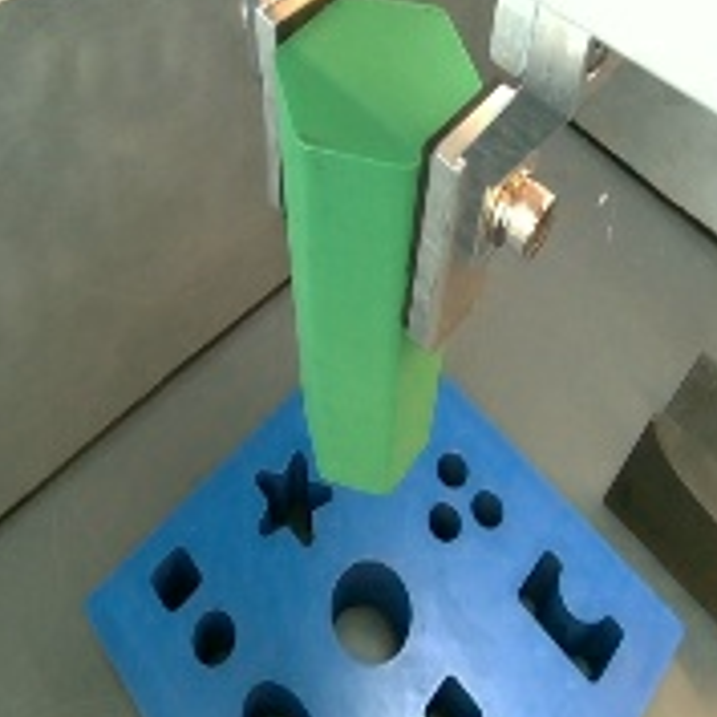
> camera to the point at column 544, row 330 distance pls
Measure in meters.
About 0.500 meters from the camera.
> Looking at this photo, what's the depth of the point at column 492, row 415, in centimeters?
I'd say 45.9 centimeters.
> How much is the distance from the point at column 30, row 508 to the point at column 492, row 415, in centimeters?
Approximately 31.7 centimeters.
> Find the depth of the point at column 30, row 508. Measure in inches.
Approximately 15.7 inches.
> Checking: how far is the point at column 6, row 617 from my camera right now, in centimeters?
36.6 centimeters.
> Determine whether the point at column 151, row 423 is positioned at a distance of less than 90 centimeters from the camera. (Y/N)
Y
